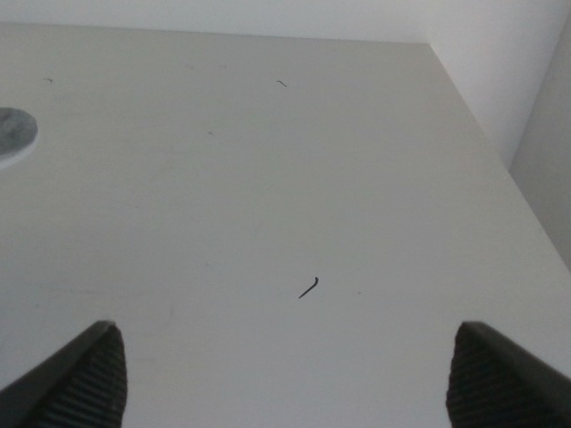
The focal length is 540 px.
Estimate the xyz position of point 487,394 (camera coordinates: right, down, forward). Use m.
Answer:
(0.038, 0.034, 0.103)

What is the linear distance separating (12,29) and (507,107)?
1.877 ft

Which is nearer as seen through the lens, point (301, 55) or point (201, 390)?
point (201, 390)

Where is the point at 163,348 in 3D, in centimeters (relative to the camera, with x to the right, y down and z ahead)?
(-5.8, 6.5, 25.5)

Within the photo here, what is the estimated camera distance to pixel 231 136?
1.381 feet

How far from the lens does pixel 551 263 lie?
1.079ft

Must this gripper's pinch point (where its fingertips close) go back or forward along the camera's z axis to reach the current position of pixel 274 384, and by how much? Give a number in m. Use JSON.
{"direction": "forward", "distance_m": 0.126}

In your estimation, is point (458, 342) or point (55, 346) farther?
point (55, 346)

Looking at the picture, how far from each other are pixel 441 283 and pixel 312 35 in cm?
37.8

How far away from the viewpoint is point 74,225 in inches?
12.66

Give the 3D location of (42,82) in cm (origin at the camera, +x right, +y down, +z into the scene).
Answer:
(-21.7, -11.7, 47.1)

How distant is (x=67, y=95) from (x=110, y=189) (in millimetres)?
151

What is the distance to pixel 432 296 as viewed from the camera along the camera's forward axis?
29.8cm

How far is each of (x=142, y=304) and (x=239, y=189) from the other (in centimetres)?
11.7

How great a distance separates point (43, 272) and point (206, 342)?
0.103 meters

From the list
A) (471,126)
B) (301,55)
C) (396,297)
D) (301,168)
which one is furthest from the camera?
(301,55)

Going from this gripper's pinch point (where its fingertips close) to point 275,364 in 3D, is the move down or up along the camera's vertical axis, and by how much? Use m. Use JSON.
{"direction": "down", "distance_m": 0.038}

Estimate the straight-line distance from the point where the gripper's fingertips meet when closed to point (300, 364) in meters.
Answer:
0.141

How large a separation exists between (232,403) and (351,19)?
467 millimetres

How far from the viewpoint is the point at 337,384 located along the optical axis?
24.7 centimetres

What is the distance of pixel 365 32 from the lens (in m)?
0.598

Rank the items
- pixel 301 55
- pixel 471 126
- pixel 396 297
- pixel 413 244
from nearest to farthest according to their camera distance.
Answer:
pixel 396 297
pixel 413 244
pixel 471 126
pixel 301 55

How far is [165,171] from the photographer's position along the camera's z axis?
37.5 centimetres

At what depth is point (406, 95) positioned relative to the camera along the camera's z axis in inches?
19.73

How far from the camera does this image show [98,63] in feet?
1.683

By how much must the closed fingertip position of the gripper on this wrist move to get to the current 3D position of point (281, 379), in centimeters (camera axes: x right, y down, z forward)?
(-0.3, 4.4, 12.8)

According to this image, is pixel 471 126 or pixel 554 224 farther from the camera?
pixel 554 224
